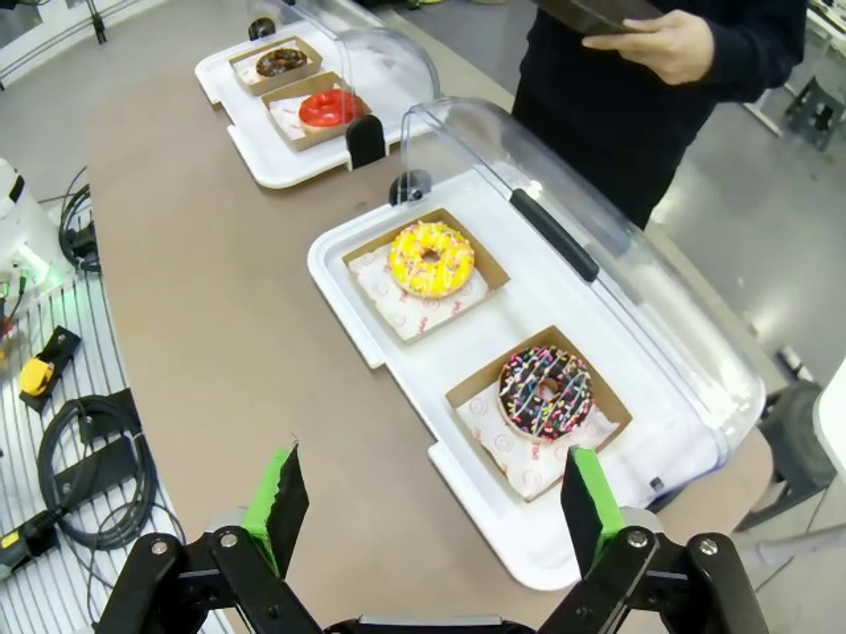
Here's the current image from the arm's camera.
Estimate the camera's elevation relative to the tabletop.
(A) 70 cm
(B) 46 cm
(B)
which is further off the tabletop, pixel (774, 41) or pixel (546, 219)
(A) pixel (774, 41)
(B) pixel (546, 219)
(A)
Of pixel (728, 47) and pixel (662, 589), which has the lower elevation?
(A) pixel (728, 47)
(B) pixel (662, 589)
(A)
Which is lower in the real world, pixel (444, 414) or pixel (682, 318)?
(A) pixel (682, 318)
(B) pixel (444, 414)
(B)
